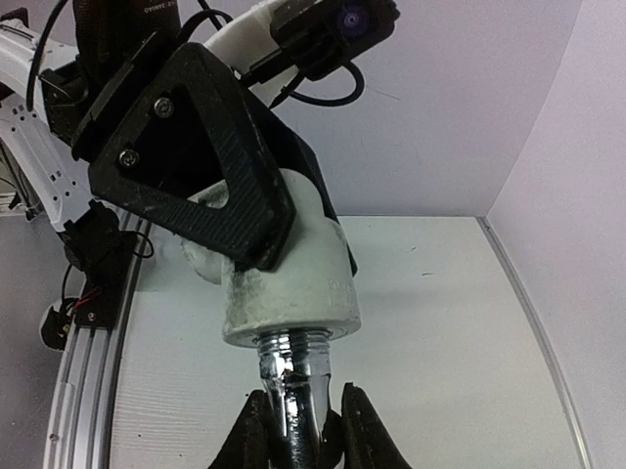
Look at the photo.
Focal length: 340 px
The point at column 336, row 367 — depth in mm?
458 millimeters
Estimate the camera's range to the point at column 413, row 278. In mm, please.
584 millimeters
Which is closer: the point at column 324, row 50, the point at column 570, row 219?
the point at column 324, row 50
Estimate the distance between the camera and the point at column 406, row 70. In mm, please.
489 millimeters
